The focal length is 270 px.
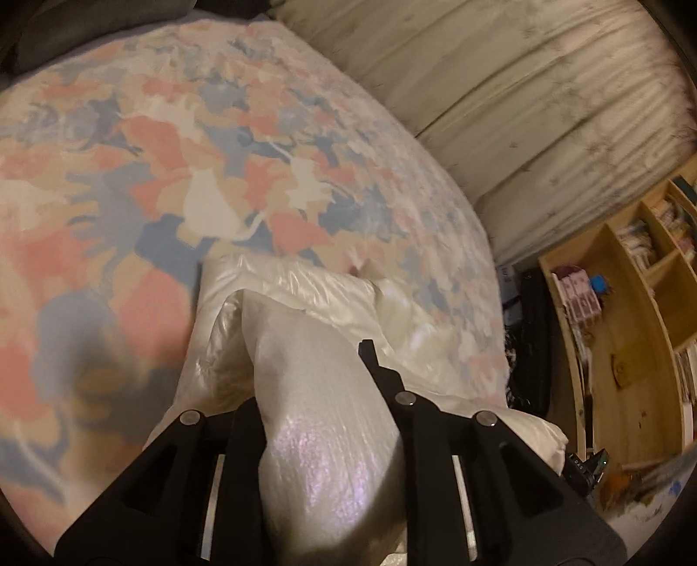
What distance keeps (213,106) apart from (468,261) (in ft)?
3.341

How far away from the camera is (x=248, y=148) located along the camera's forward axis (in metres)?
0.437

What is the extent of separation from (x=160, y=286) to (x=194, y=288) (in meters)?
0.044

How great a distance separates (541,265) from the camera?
4.396 feet

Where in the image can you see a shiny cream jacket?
(314, 296)

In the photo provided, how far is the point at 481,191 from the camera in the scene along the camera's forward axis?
143.0 centimetres

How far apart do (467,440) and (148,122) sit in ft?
1.712

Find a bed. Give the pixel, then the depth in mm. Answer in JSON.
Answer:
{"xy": [262, 144], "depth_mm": 464}

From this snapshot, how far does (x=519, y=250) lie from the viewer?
1.467 meters

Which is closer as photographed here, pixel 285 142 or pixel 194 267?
pixel 194 267

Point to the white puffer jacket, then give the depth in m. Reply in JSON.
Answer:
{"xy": [331, 436], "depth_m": 0.062}

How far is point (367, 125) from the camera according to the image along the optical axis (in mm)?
881

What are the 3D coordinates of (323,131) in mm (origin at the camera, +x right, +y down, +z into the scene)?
(-57, -382, 637)

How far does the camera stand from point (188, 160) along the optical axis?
0.337 meters

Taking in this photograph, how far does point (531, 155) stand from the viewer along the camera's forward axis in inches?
44.99

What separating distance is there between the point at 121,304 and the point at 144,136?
267 mm

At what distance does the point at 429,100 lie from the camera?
1.133 m

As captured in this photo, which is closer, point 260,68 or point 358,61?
point 260,68

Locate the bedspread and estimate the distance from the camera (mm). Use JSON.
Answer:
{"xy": [174, 174], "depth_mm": 314}

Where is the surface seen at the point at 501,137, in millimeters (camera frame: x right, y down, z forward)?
(853, -760, 1144)
